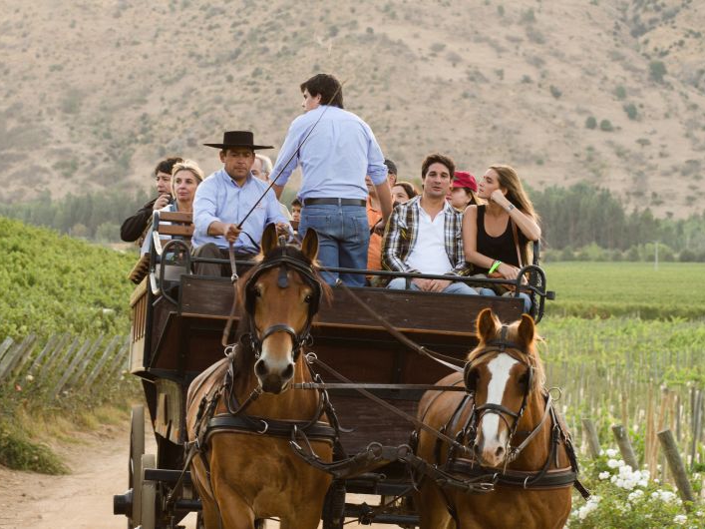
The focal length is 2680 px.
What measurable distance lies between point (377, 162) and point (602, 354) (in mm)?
45878

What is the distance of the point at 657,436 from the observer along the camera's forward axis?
1002 inches

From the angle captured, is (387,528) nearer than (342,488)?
No

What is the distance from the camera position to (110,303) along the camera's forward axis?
50791 mm

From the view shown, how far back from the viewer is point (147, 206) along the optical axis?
970 inches

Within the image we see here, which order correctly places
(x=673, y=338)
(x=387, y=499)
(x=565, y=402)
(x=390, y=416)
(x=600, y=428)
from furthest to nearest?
(x=673, y=338) → (x=565, y=402) → (x=600, y=428) → (x=387, y=499) → (x=390, y=416)

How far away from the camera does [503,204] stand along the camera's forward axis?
58.3 ft

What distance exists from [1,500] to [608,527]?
7.83 metres

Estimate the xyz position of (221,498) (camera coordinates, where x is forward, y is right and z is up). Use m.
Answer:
(13.70, -0.67, -1.20)

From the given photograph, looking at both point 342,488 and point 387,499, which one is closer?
point 342,488

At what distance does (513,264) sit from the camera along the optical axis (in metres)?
18.2

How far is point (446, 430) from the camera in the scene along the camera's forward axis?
15640 mm

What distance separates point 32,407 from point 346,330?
62.2 feet

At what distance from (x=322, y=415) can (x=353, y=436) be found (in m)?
2.50

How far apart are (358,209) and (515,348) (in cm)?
376

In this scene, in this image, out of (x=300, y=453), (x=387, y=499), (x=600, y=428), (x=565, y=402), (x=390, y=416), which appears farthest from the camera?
(x=565, y=402)

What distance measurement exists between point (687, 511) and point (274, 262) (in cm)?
955

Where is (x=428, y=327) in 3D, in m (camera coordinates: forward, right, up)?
(16.16, 0.46, -0.38)

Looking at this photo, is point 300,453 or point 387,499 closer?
point 300,453

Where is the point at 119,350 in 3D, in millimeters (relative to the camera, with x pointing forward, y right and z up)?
(45008, -3923, -1450)

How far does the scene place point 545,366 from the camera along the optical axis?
4802cm

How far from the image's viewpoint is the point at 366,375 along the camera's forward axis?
56.6 feet

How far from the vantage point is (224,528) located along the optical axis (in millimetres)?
13650
